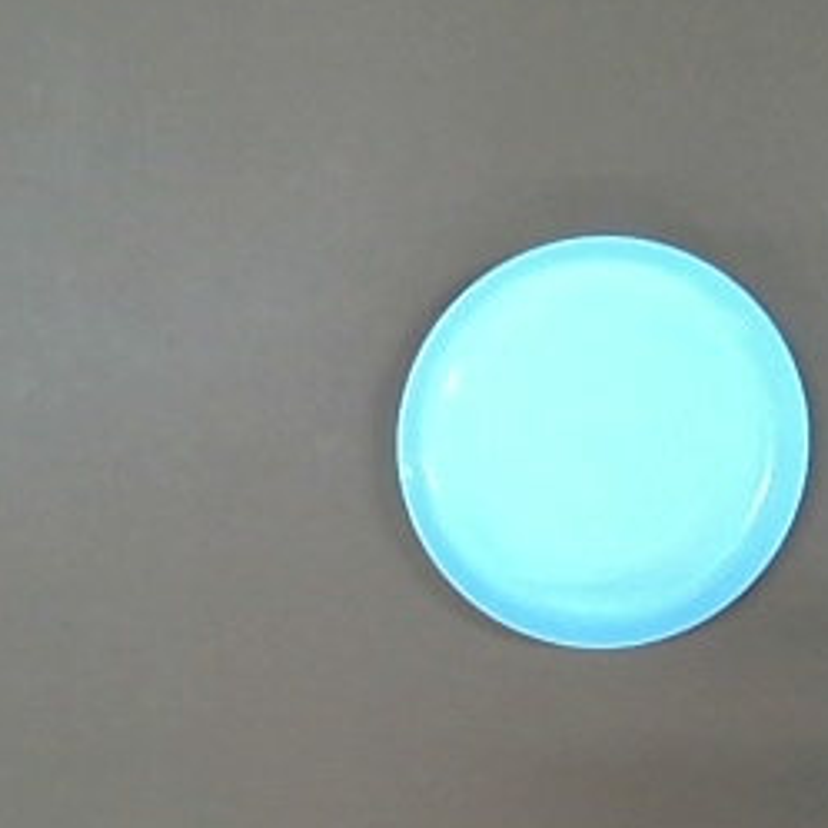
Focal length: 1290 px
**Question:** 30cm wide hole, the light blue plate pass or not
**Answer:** yes

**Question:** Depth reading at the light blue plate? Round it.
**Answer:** 59cm

